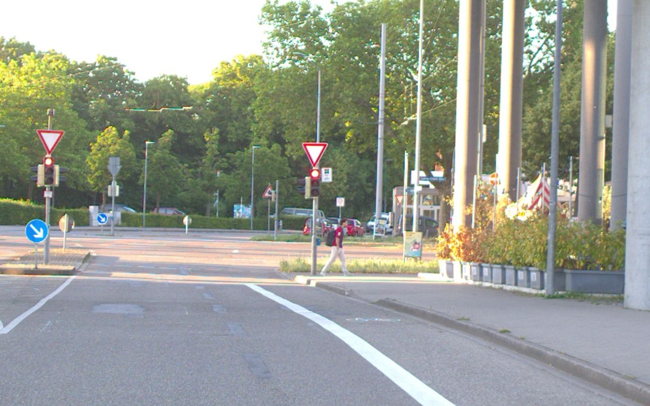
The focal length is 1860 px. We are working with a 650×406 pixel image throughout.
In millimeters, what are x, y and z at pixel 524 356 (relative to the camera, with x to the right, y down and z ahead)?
(2056, 1572, 19161)

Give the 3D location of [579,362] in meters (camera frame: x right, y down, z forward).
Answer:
(2.45, 1.53, 17.93)

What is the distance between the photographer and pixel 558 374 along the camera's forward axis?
17078 millimetres

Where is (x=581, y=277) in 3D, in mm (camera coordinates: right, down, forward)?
(4790, 1385, 34780)

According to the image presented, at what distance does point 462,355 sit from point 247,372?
3176 mm

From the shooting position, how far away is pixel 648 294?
2915 centimetres

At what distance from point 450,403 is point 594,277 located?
20078mm

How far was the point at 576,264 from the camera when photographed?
34.9 m

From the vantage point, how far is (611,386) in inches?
622

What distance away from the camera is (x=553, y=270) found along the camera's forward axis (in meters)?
36.4

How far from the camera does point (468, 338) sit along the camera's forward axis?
71.8 ft

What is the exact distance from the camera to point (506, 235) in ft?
136

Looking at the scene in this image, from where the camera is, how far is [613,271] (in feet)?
112

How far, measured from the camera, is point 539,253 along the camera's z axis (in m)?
37.9
